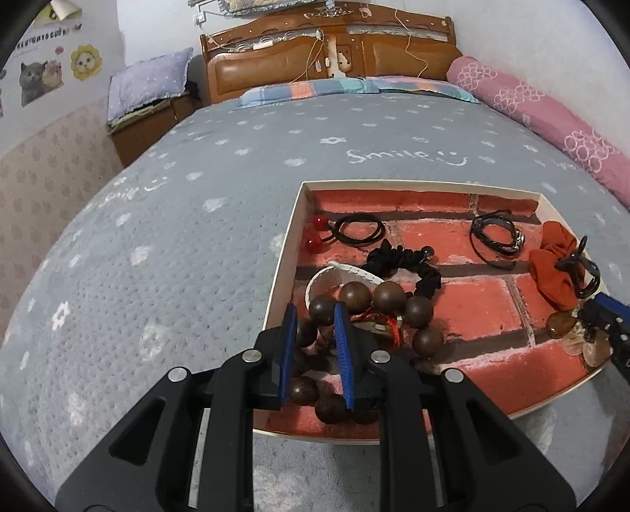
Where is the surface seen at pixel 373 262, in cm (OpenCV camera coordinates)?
(4.7, 0.9, 19.3)

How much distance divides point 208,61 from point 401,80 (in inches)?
49.35

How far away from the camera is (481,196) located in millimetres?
241

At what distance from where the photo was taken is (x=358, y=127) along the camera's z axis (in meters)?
0.541

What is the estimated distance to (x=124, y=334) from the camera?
173 mm

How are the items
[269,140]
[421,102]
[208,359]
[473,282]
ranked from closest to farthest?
[208,359] < [473,282] < [269,140] < [421,102]

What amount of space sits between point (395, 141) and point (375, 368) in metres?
0.489

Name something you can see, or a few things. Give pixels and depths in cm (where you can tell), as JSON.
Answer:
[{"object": "red-threaded trinket", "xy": [388, 327], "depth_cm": 12.5}, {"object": "white band", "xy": [334, 275]}, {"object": "brick-patterned tray", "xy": [289, 244], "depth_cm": 20.1}, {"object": "wooden bead bracelet", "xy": [388, 297]}]

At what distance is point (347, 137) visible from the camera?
0.483 meters

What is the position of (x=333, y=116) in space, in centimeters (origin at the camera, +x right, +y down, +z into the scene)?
(5.6, -39.7, 64.2)

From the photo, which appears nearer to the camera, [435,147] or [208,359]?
[208,359]

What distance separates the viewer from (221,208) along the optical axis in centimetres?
31.7

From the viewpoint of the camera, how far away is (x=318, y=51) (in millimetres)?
1138

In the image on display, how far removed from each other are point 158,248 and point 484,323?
1.171 feet

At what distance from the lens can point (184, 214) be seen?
31.6cm

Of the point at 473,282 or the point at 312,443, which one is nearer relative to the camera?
the point at 312,443

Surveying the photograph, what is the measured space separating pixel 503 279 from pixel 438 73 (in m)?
1.655

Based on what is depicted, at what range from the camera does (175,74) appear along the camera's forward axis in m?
1.026
